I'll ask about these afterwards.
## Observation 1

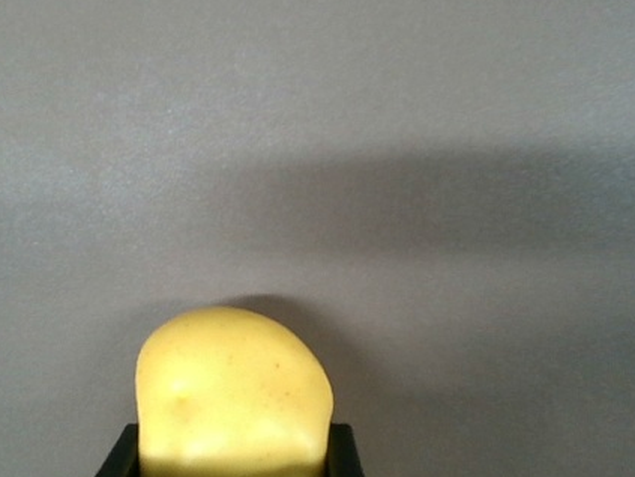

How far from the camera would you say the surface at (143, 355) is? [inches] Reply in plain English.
The distance from the camera to the surface at (143, 355) is 5.5 inches.
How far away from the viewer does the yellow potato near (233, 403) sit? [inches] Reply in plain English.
From where the picture was taken, the yellow potato near (233, 403) is about 5.2 inches away.
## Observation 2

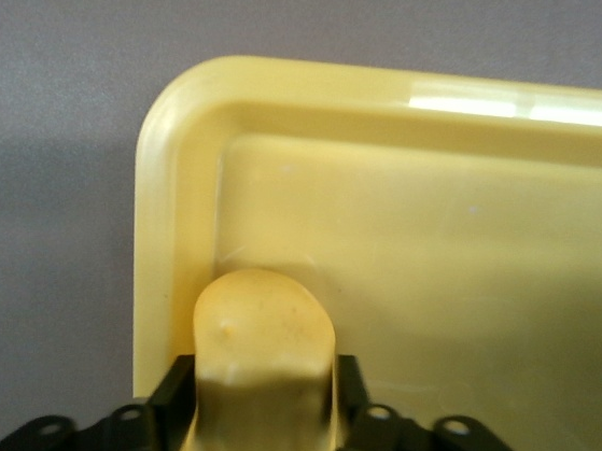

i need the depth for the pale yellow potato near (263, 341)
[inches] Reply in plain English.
The pale yellow potato near (263, 341) has a depth from the camera of 5.1 inches.
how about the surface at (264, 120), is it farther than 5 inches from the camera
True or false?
True
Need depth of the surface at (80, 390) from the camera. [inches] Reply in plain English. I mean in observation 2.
In camera coordinates, the surface at (80, 390) has a depth of 7.6 inches.
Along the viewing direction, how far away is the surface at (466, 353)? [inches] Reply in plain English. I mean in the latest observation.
The distance between the lens and the surface at (466, 353) is 7.5 inches.
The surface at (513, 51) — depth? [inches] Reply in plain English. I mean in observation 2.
Seen from the camera, the surface at (513, 51) lies at a depth of 6.6 inches.
